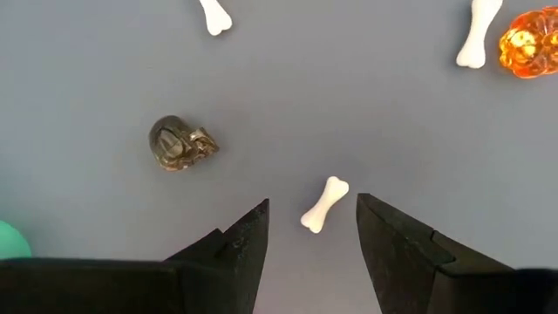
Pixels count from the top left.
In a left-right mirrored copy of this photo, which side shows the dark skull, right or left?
Right
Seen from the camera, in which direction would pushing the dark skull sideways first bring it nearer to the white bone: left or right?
Right
